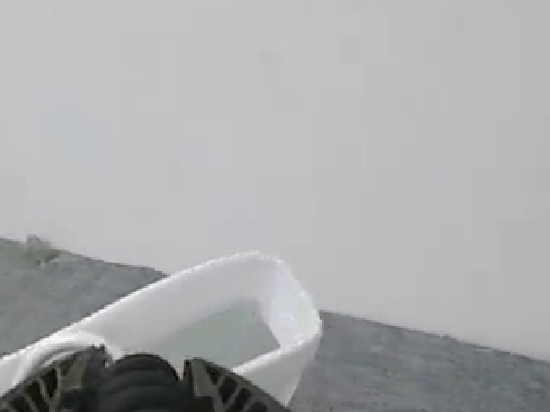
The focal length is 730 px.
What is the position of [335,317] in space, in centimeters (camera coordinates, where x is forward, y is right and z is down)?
(55.2, 4.5, 8.4)

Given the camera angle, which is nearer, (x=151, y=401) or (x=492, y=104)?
(x=151, y=401)

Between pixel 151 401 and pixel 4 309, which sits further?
pixel 4 309

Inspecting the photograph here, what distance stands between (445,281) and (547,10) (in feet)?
0.62

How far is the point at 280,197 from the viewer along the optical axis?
0.55m

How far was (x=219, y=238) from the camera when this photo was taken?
579 mm

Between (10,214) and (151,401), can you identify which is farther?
(10,214)

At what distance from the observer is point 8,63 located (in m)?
0.59

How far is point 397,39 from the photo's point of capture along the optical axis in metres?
0.47

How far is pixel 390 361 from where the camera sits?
0.50 meters

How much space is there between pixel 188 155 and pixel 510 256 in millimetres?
240

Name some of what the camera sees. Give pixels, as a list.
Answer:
- pouch [214, 304]

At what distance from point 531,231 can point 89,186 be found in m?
0.34

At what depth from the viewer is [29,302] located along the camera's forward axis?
1.853 feet

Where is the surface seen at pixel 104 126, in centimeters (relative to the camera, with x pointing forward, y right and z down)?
(58.0, -13.8, -6.4)

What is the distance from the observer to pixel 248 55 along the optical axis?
513 millimetres

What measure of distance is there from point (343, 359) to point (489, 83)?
0.20 metres

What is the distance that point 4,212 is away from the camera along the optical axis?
25.64 inches
